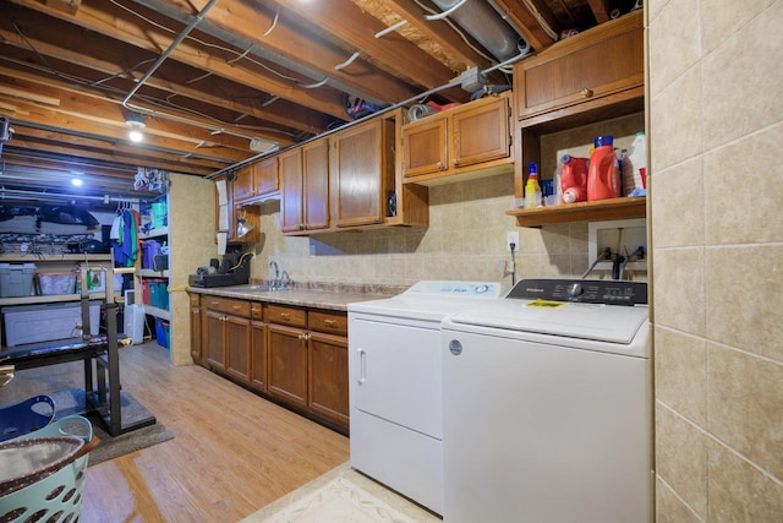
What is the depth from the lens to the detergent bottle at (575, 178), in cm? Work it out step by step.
Edges: (575, 156), (572, 203)
Real span across the line of sight ~ 22.2 cm
Apparent span = sqrt((575 - 572)**2 + (203 - 156)**2) = 47 px
Focal length ~ 350 px
Distance from the camera = focal length * real span / apparent span = 350 * 22.2 / 47 = 165.3 cm
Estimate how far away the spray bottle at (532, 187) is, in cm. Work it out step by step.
Edges: (532, 162), (532, 207)
Real span across the line of sight ~ 23.1 cm
Apparent span = 207 - 162 = 45 px
Distance from the camera = focal length * real span / apparent span = 350 * 23.1 / 45 = 179.7 cm
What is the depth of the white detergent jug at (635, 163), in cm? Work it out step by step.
Edges: (637, 132), (637, 195)
Real span across the line of sight ~ 28.1 cm
Apparent span = 195 - 132 = 63 px
Distance from the camera = focal length * real span / apparent span = 350 * 28.1 / 63 = 156.1 cm
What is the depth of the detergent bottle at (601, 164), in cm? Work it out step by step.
Edges: (602, 135), (604, 200)
Real span across the line of sight ~ 29.1 cm
Apparent span = sqrt((604 - 602)**2 + (200 - 135)**2) = 65 px
Distance from the camera = focal length * real span / apparent span = 350 * 29.1 / 65 = 156.7 cm
